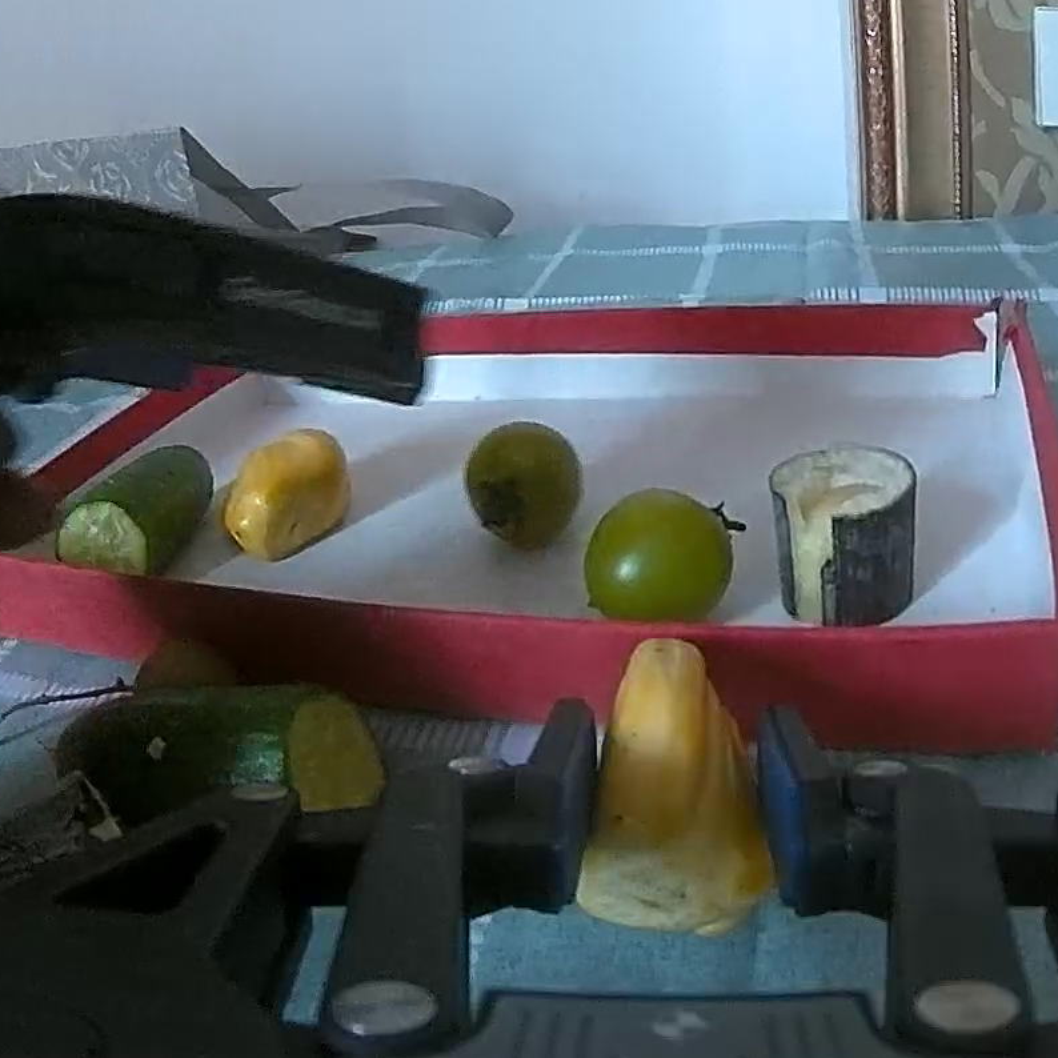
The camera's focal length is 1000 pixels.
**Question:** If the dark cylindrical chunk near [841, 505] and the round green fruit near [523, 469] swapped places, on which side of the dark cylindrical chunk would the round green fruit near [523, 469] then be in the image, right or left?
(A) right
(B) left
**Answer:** A

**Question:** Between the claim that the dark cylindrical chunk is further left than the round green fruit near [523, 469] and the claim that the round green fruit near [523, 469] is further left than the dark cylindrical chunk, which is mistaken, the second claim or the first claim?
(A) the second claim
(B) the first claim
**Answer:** B

